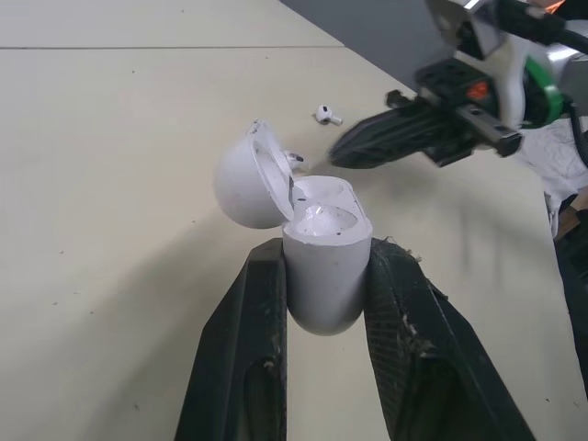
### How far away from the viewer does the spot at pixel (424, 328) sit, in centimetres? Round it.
6 cm

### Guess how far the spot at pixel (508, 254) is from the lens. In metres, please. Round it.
0.31 m

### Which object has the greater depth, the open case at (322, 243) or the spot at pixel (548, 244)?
The spot at pixel (548, 244)

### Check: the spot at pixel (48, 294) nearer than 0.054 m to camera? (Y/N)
N

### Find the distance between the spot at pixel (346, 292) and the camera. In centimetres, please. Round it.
8 cm

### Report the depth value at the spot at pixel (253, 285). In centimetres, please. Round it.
7 cm

